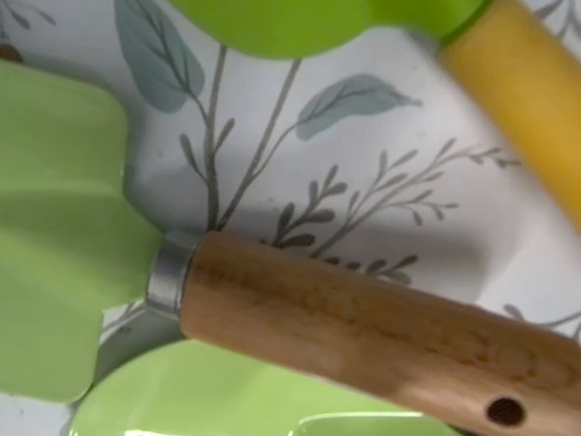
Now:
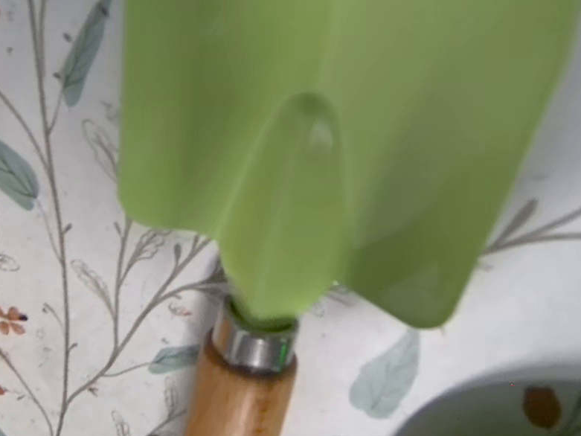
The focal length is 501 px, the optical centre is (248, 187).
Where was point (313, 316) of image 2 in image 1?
[6, 397]
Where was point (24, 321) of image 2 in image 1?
out of view
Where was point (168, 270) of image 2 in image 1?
out of view
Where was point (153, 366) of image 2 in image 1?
out of view
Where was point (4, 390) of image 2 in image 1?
out of view
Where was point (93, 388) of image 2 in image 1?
out of view
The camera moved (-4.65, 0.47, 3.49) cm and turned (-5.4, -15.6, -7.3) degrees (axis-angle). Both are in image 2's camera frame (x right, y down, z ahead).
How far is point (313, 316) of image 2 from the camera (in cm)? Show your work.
Match in image 1: (6, 397)
Lens distortion: small, but non-square pixels can throw off triangulation
Estimated depth ≈ 11.9 cm
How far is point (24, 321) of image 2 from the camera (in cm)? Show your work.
Match in image 1: out of view, so can't triangulate
Estimated depth ≈ 15.0 cm
